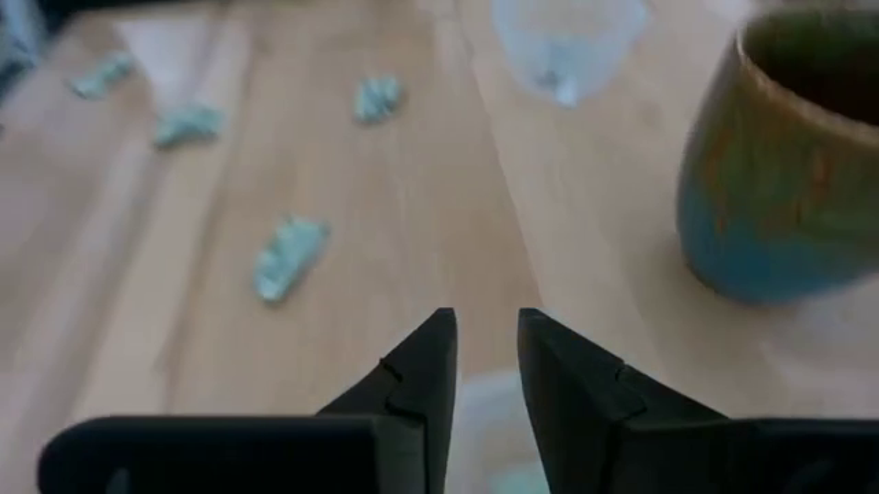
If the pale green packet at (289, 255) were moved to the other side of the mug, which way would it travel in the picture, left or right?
Right
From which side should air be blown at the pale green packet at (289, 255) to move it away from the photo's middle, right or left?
Right
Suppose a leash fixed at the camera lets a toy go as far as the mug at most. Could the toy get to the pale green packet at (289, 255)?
No
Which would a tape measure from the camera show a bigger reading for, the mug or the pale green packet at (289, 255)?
The pale green packet
